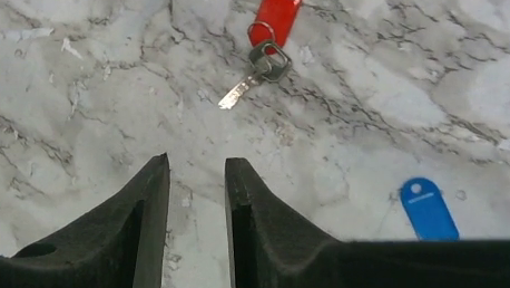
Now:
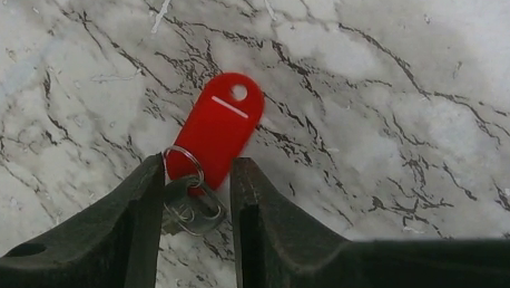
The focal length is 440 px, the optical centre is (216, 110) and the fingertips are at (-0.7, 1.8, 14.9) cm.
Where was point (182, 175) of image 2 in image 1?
[260, 41]
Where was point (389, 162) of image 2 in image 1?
[382, 9]
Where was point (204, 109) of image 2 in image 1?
out of view
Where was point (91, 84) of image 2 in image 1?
[198, 0]
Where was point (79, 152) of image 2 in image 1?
[193, 45]
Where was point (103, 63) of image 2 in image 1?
out of view
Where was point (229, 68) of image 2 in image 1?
out of view
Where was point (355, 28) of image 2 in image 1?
out of view
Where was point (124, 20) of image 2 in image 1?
out of view
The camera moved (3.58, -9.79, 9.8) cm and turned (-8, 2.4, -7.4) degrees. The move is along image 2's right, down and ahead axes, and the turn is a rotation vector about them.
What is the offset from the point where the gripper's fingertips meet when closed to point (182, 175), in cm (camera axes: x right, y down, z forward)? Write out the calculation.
Same point in image 1: (260, 41)
Lens distortion: small
Corrected for the turn = (260, 41) rotated by (8, -2.4, 7.4) degrees = (255, -18)
Disparity in y = -18 - 175 = -193 px
Pixels from centre = -18 - 110 = -128 px
Depth = (focal length * move down - pixels from centre * move ahead) / disparity = (440 * (-9.79) - (-128) * 9.8) / (-193) = (-4307.6 - (-1254.4)) / (-193) = -3053.2 / (-193) = 15.8 cm
Right of the camera = (x - centre x) * depth / focal length = (182 - 216) * 15.8 / 440 = -1.2 cm
Down from the camera = (y - centre y) * depth / focal length = (175 - 110) * 15.8 / 440 = 2.3 cm
From the fingertips = (right, down, depth) - fingertips = (-1.2, 2.3, 15.8) - (-0.7, 1.8, 14.9) = (-0.5, 0.5, 0.9) cm
If I closed now, would that point be between the fingertips? maybe
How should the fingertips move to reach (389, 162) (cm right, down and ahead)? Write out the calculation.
Same point in image 1: (382, 9)
Lens distortion: small
Corrected for the turn = (382, 9) rotated by (8, -2.4, 7.4) degrees = (383, -34)
Disparity in y = -34 - 162 = -196 px
Pixels from centre = -34 - 110 = -144 px
Depth = (focal length * move down - pixels from centre * move ahead) / disparity = (440 * (-9.79) - (-144) * 9.8) / (-196) = (-4307.6 - (-1411.2)) / (-196) = -2896.4 / (-196) = 14.8 cm
Right of the camera = (x - centre x) * depth / focal length = (389 - 216) * 14.8 / 440 = 5.8 cm
Down from the camera = (y - centre y) * depth / focal length = (162 - 110) * 14.8 / 440 = 1.7 cm
From the fingertips = (right, down, depth) - fingertips = (5.8, 1.7, 14.8) - (-0.7, 1.8, 14.9) = (6.5, -0.1, -0.1) cm
If I closed now, would that point be between the fingertips? no
